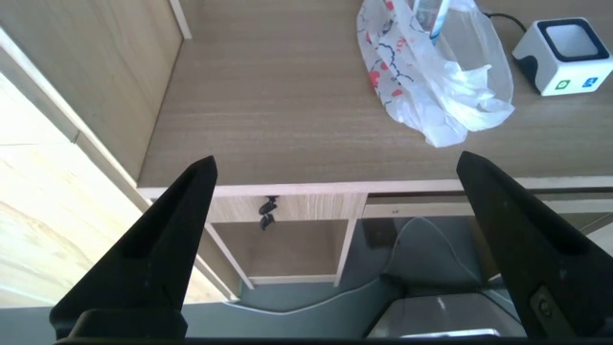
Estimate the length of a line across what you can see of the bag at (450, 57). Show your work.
True span ≈ 21.9 cm
Endpoints: (374, 85), (499, 40)
Span in pixels = sqrt((499 - 374)^2 + (85 - 40)^2) = 133 px
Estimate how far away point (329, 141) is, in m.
0.451
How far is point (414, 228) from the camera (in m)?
1.121
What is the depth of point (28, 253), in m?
0.554
